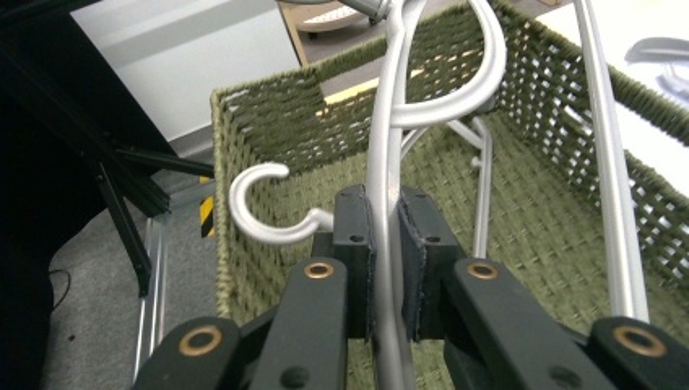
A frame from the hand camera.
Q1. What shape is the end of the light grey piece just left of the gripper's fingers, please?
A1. It is curved into a hook.

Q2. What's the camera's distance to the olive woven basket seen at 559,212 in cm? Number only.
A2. 28.0

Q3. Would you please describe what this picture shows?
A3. A black robotic gripper holds a light grey hanger over a green woven basket, with more hanger-like pieces around it and a grey carpeted floor to the left.

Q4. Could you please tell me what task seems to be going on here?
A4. Handling hangers at a basket

